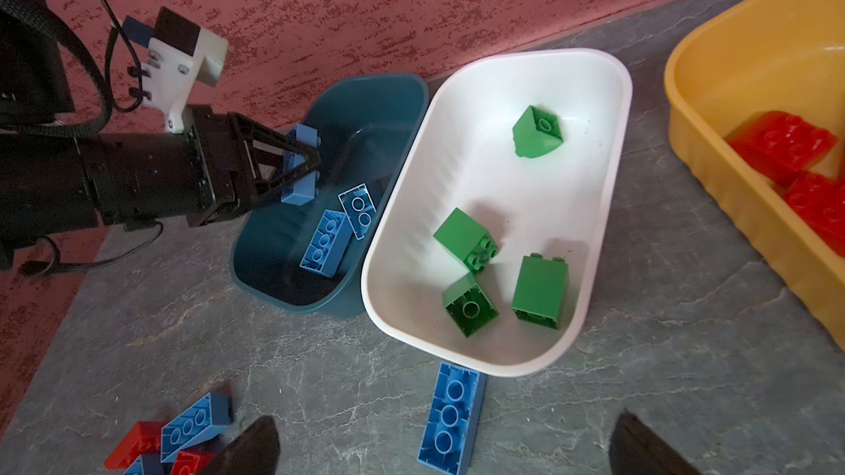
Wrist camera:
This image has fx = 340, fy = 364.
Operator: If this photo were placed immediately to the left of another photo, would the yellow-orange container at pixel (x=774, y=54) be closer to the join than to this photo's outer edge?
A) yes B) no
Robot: A) yes
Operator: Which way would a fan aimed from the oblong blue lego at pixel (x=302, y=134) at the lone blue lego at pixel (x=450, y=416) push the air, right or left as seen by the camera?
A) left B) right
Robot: B) right
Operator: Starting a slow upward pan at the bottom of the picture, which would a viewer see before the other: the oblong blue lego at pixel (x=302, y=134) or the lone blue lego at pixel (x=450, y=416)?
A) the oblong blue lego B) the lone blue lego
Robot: B) the lone blue lego
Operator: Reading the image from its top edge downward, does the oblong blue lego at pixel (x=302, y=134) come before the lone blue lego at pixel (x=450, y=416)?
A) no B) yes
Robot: B) yes
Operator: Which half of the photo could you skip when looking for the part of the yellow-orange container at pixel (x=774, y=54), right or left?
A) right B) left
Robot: B) left
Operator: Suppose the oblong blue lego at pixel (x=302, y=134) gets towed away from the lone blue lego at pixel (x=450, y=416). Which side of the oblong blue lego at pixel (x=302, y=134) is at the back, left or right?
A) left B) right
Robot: B) right
